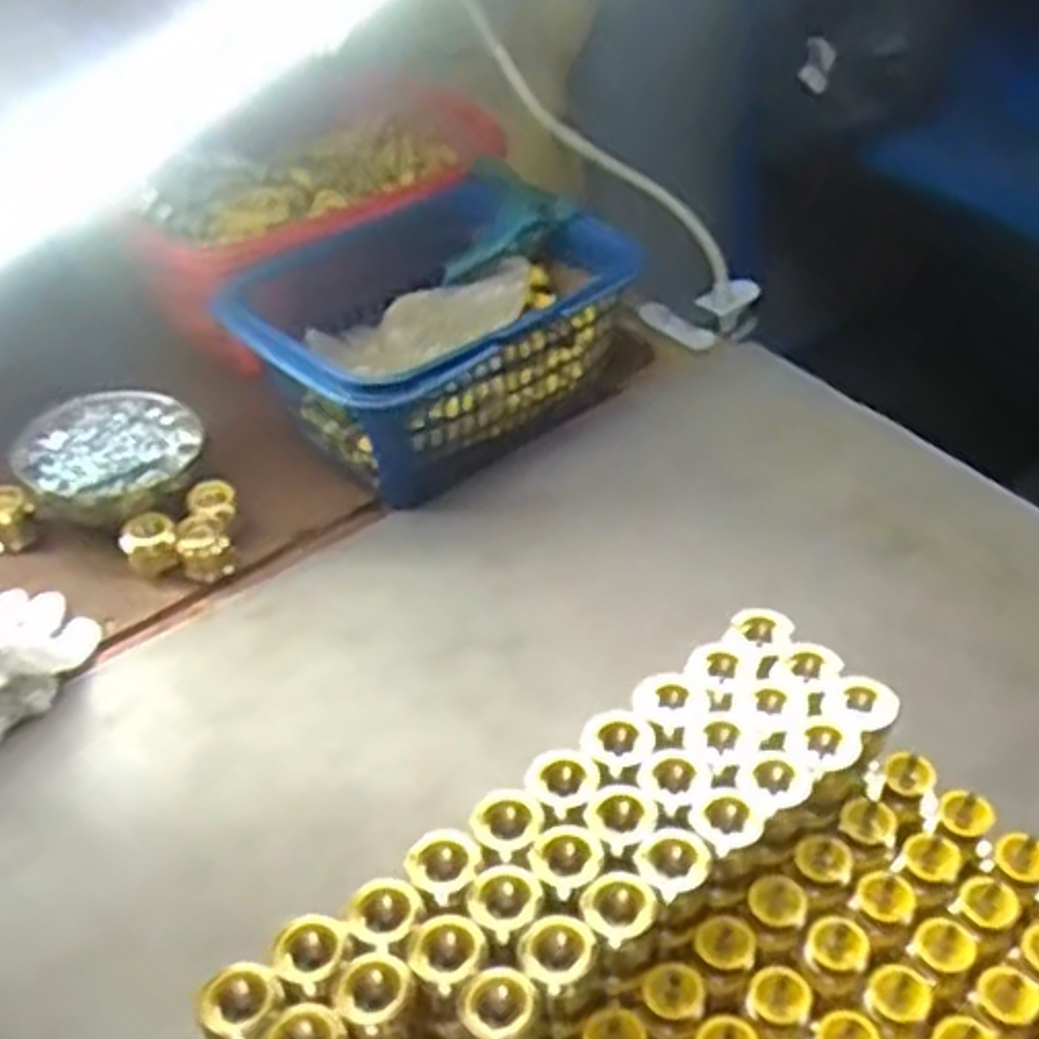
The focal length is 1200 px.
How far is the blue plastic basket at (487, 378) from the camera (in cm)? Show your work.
Edge pixels: (296, 425), (614, 228)
Physical span ~ 25.7 cm
Apparent span = sqrt((614 - 296)**2 + (425 - 228)**2) = 374 px
Distance = focal length * physical span / apparent span = 1200 * 25.7 / 374 = 82.5 cm
